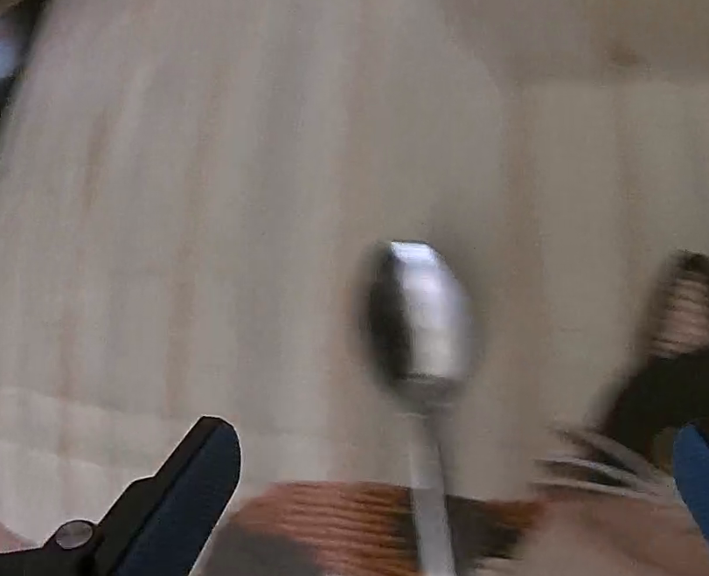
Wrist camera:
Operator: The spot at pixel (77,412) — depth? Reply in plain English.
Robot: It's about 0.227 m away.
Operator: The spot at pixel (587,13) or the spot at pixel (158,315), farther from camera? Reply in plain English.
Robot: The spot at pixel (158,315) lies farther out.
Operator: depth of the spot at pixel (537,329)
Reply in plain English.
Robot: Estimated at 0.155 m.
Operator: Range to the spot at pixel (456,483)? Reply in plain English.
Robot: The camera is 0.155 m from the spot at pixel (456,483).
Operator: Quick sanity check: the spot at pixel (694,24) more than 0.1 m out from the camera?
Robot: Yes
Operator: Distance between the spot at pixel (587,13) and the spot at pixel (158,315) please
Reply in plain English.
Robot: Around 0.208 m, point to point.
